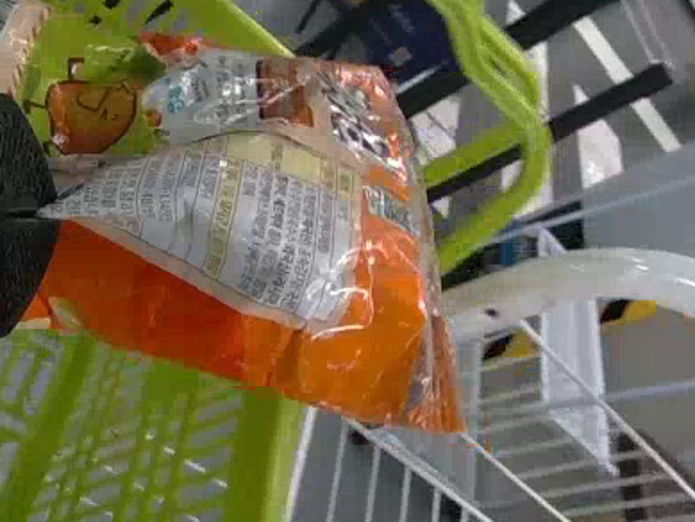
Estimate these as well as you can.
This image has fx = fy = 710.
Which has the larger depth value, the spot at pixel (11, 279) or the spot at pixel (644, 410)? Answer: The spot at pixel (644, 410).
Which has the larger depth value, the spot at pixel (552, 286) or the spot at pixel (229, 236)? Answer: The spot at pixel (552, 286).
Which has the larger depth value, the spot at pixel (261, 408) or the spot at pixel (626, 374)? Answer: The spot at pixel (626, 374).
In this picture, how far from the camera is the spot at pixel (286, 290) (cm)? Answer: 17.0 cm.
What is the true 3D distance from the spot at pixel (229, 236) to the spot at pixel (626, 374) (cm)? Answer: 178.9 cm.
